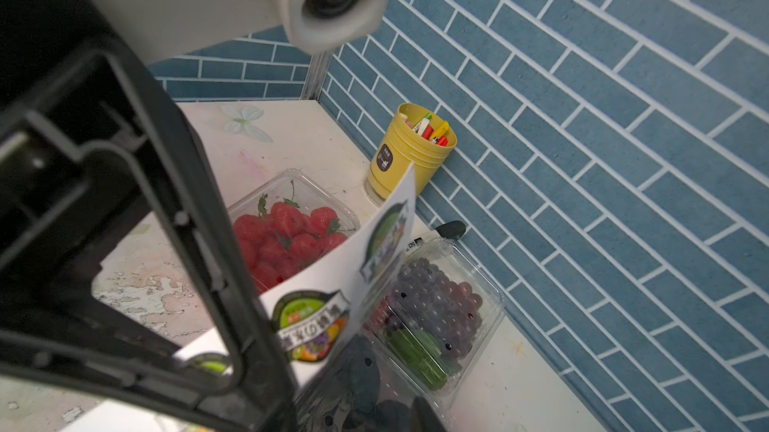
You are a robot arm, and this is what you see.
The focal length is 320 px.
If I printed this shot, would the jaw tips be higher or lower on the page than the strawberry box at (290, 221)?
Lower
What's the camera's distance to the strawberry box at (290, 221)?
Approximately 0.420 meters
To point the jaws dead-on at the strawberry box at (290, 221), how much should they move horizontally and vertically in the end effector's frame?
0.073 meters left; 0.090 meters down
